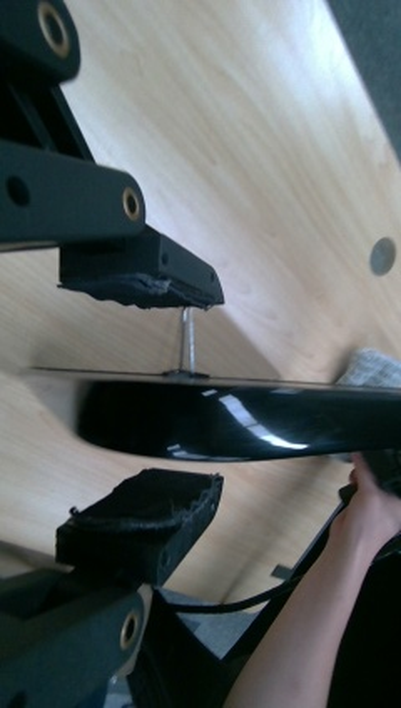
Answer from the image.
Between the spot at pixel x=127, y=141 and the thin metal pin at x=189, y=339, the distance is 0.187 m.
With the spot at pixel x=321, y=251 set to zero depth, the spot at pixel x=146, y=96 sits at -0.126 m.
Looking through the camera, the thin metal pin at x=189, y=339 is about 0.379 m away.
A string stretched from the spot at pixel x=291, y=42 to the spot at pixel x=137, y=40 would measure 0.153 m.
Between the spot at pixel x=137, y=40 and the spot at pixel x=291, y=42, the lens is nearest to the spot at pixel x=137, y=40.
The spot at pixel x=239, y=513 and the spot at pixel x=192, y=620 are 1.391 m apart.
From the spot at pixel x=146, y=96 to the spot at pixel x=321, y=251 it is 0.244 m.
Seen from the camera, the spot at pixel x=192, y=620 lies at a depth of 1.529 m.
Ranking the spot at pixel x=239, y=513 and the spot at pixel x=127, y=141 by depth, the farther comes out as the spot at pixel x=239, y=513.
